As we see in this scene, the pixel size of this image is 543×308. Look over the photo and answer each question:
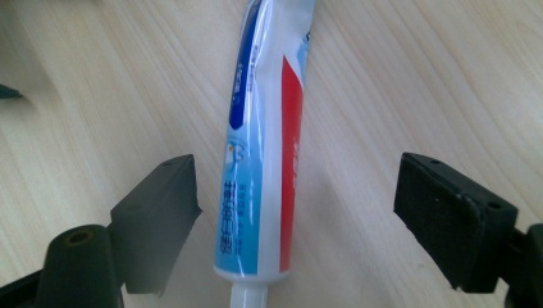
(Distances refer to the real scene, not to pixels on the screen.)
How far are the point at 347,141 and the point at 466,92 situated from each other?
0.270ft

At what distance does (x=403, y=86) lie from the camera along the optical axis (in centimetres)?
17.2

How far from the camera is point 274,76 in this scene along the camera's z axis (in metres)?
0.137

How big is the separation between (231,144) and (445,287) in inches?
5.63

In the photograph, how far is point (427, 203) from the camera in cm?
8.3

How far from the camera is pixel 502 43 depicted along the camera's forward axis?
0.579 ft

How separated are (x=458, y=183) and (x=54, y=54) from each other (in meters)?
0.225

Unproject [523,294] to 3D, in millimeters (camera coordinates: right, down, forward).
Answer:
(56, 31, 61)

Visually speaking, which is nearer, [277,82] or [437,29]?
[277,82]

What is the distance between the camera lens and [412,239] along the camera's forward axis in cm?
15.9

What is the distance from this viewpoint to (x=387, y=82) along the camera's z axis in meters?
0.172

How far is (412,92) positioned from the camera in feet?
0.563

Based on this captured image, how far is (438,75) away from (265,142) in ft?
0.408

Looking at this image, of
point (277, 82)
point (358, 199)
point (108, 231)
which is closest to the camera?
point (108, 231)

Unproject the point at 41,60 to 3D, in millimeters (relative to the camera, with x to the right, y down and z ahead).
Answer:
(-145, -59, 175)

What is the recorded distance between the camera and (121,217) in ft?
0.209

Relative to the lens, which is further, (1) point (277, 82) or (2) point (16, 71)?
(2) point (16, 71)
